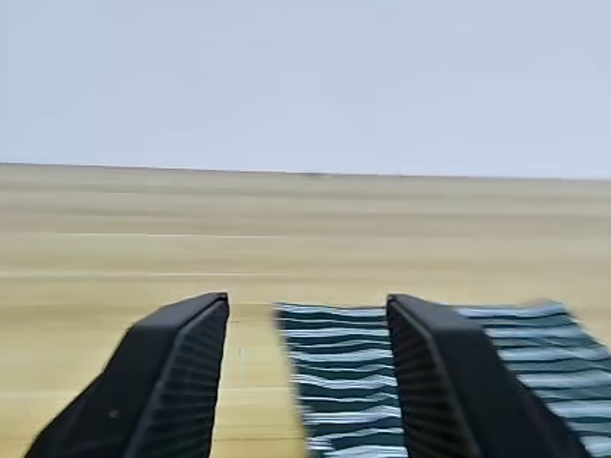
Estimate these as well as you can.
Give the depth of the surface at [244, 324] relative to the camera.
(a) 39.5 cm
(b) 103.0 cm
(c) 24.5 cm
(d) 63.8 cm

(a)

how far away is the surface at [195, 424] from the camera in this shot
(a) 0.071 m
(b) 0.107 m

(a)

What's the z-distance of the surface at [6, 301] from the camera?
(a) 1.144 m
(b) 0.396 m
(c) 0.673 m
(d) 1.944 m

(b)

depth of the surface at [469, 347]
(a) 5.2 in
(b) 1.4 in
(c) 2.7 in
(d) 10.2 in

(c)

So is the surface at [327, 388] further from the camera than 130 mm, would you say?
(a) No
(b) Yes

(b)

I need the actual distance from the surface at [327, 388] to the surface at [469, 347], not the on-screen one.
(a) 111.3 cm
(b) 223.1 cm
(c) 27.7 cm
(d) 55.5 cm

(c)

